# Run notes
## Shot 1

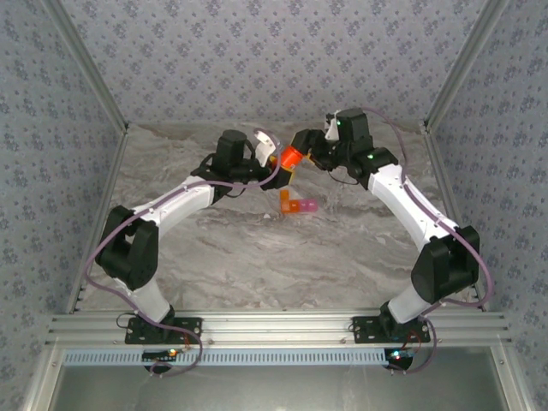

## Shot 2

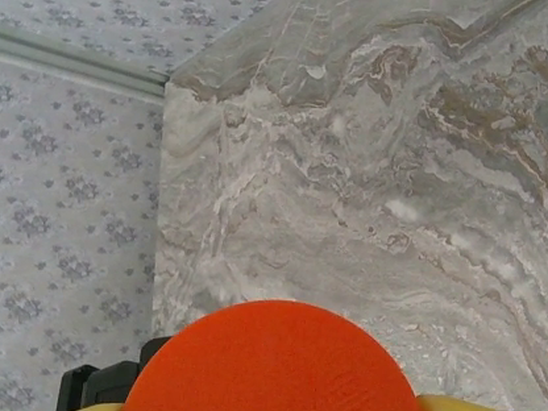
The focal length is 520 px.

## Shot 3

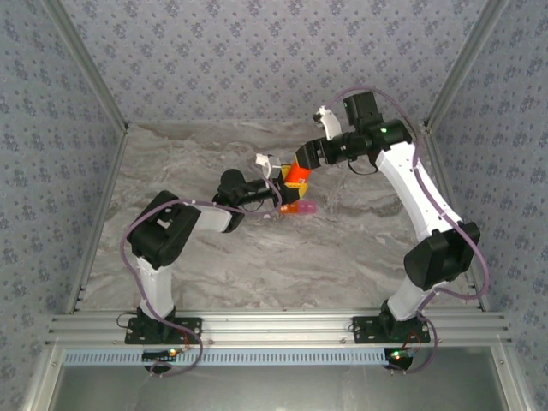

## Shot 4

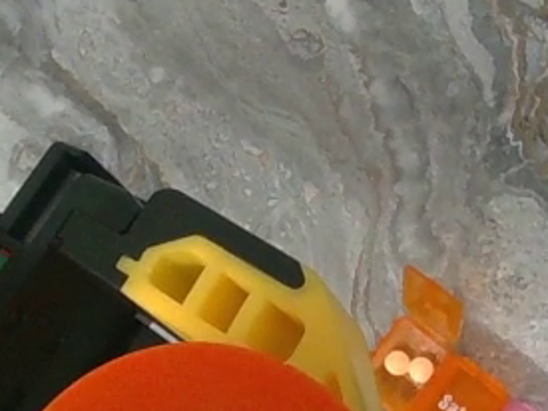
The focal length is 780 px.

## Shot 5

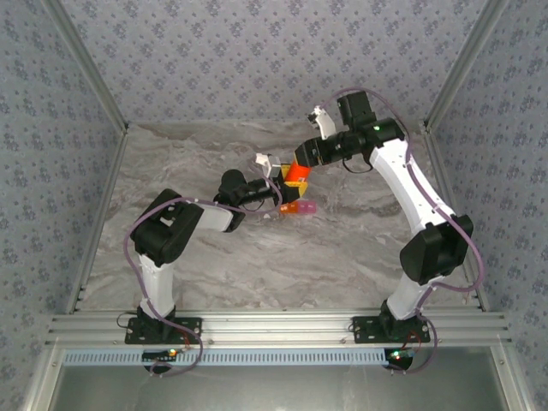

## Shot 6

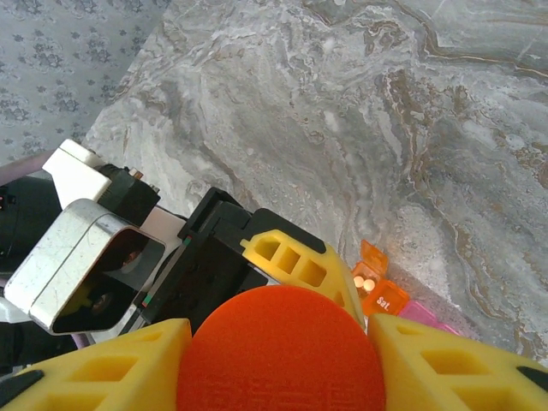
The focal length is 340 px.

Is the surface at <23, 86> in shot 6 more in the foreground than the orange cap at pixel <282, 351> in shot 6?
nope
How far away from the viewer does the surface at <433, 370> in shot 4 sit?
34.2 cm
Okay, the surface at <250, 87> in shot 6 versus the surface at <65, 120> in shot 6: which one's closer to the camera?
the surface at <250, 87> in shot 6
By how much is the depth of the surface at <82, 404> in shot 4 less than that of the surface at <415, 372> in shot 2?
28.5 cm
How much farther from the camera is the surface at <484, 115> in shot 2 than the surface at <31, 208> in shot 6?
18.7 cm
